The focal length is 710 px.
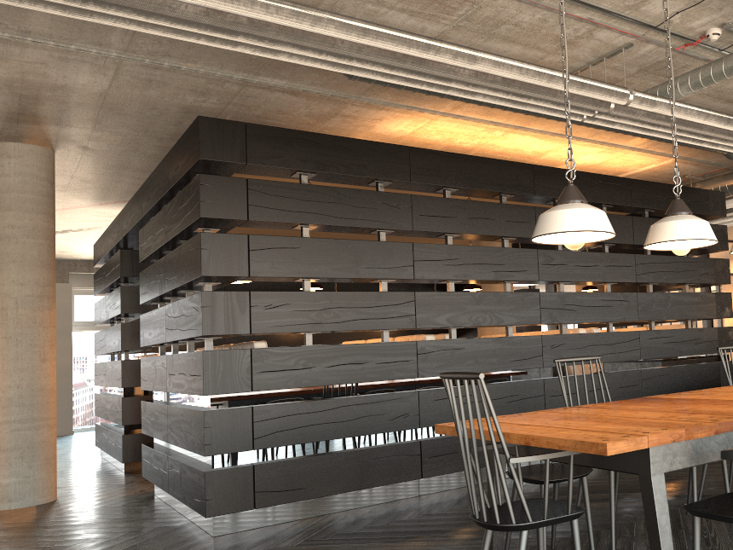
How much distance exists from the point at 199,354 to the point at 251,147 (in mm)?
1431

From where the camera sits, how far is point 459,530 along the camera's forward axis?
435 centimetres

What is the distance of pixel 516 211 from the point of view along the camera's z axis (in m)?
6.15

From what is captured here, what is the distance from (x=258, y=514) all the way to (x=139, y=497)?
6.99ft

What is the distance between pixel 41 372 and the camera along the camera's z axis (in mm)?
7162

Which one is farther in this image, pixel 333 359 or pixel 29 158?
pixel 29 158

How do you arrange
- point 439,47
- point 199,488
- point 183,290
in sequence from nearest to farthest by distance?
1. point 439,47
2. point 199,488
3. point 183,290

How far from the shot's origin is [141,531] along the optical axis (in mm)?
5428

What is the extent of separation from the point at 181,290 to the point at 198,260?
93 cm

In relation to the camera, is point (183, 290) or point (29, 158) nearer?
point (183, 290)

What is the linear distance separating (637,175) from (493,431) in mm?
6247

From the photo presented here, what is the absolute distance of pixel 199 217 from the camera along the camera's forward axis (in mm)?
5181

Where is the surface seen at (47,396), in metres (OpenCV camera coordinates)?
(-2.63, 1.07, 7.19)

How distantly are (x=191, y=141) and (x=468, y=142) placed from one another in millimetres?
2603

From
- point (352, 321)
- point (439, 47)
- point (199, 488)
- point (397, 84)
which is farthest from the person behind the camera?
point (352, 321)

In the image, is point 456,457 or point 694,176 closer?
point 456,457

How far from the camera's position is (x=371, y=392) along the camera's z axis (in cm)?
552

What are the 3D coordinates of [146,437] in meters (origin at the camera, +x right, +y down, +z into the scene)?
(-2.19, 1.72, 8.39)

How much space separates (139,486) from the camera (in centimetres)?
750

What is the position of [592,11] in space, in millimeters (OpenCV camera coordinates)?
(1321, -1593, 4118)

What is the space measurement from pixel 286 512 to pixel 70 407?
10.3 m

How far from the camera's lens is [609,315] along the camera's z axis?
6.46m

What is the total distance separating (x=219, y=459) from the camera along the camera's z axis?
5070 mm
